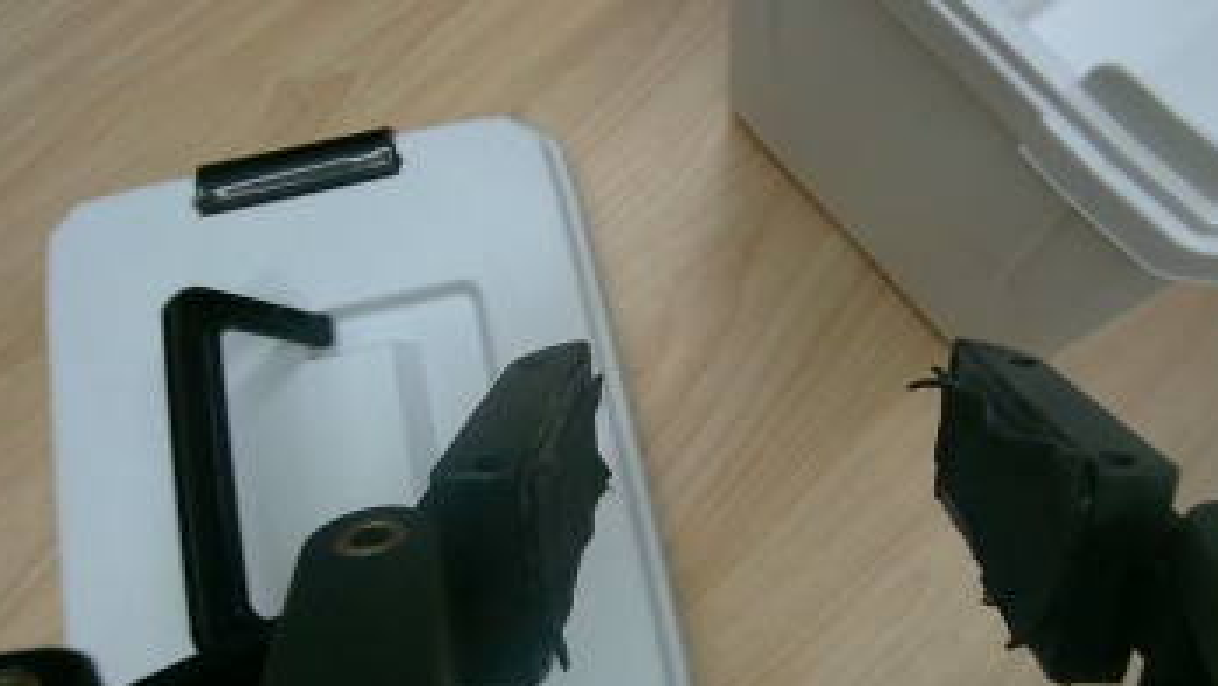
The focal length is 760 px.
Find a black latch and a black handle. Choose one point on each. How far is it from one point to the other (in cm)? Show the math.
Black latch: at (295, 166), depth ≈ 25.9 cm
Black handle: at (197, 474), depth ≈ 17.8 cm
Difference across the image ≈ 10.2 cm
Depth difference = 25.9 - 17.8 = 8.1 cm
Total distance = √(difference across the image² + depth difference²) = √(10.2² + 8.1²) = 13.0 cm
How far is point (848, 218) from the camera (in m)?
0.270
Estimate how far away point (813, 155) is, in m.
0.259
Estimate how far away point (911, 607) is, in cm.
25.6
